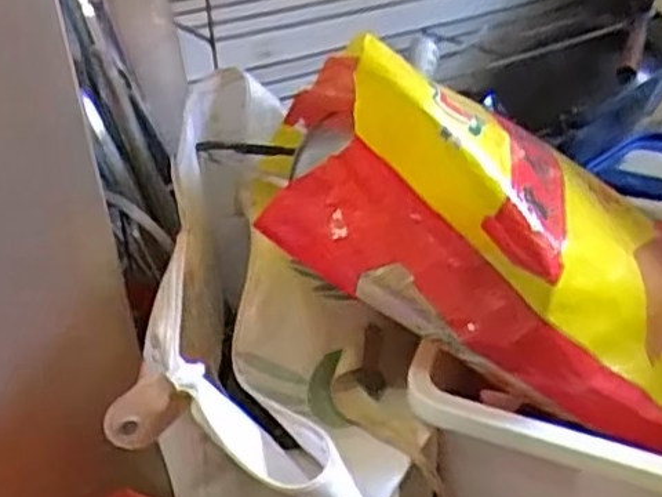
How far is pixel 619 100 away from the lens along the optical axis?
144.9 cm

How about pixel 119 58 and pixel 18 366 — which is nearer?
pixel 18 366

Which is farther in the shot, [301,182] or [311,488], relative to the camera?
[301,182]

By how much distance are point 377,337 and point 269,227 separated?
0.612 ft

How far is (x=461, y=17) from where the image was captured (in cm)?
174.7

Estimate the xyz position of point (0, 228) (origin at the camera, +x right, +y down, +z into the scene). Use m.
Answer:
(-0.234, -0.014, 0.591)

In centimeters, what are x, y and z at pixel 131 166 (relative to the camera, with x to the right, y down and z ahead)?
(-20.1, -8.3, 83.9)

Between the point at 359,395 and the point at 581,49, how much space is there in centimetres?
111.7

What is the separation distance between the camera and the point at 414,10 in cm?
170.0

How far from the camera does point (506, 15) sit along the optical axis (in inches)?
70.32

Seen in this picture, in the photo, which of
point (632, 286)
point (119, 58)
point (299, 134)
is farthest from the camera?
point (119, 58)

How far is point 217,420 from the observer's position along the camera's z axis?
1.801 ft

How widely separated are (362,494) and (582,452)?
158mm

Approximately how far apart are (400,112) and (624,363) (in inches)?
9.49

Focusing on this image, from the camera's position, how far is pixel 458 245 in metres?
0.599

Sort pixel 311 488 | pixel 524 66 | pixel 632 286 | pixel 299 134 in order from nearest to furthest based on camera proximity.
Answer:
pixel 311 488 → pixel 632 286 → pixel 299 134 → pixel 524 66

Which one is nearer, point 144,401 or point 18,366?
point 144,401

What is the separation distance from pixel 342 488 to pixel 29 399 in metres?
0.280

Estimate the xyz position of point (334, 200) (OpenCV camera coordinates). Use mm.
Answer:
(3, -35, 607)

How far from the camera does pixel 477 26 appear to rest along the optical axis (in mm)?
1763

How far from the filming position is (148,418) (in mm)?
554

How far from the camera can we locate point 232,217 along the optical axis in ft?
2.700

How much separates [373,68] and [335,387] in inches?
11.59
